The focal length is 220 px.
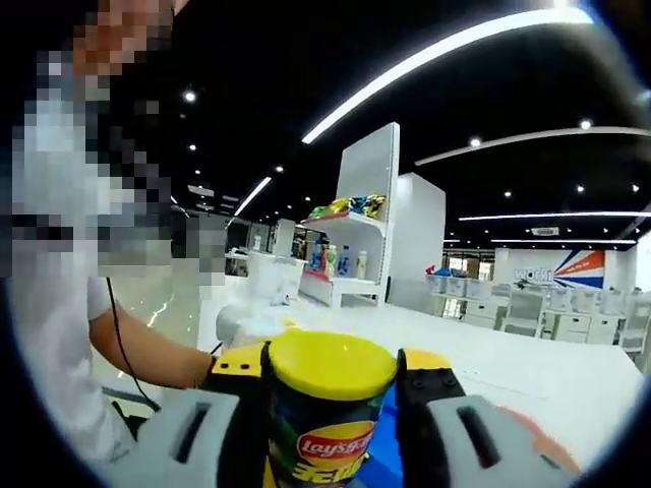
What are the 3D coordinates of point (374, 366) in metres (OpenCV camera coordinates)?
(0.017, 0.056, 0.086)

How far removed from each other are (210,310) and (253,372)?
75.3cm

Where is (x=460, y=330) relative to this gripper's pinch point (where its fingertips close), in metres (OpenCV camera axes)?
(0.562, 0.345, 0.696)

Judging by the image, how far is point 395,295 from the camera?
7.385 feet

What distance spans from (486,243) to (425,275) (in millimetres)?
3882

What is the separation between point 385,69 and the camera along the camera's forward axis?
4.281 feet

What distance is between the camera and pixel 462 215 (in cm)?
471.6

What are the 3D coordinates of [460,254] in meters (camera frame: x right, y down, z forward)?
(3.437, 0.267, 5.289)

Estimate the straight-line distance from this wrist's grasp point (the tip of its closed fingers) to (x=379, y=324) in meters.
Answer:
0.82

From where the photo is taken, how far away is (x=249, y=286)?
3.973 feet

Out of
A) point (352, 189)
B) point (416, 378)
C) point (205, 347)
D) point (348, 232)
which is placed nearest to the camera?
point (416, 378)

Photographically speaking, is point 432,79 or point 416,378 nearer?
point 416,378

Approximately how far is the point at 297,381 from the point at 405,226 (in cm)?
291.8

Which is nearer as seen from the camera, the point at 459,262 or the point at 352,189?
the point at 352,189

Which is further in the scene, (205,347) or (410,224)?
(410,224)

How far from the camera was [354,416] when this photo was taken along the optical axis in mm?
69

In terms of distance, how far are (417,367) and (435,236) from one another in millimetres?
3408

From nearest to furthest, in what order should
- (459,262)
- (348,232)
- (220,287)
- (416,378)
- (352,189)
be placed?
(416,378) < (220,287) < (348,232) < (352,189) < (459,262)

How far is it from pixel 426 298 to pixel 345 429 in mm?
2689

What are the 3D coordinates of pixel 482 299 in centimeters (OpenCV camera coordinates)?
(167.5, 62.6, 200.1)

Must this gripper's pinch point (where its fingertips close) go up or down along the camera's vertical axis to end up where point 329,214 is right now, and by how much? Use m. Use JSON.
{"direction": "up", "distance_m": 0.262}

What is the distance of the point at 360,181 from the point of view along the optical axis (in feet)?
5.37

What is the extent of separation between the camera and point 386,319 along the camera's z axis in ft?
3.21

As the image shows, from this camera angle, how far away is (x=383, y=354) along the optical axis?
0.319 ft

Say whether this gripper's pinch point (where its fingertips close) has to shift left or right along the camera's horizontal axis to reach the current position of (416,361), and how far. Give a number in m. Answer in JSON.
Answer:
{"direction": "right", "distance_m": 0.024}

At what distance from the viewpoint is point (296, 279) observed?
3.802ft

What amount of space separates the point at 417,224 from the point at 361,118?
1.67 meters
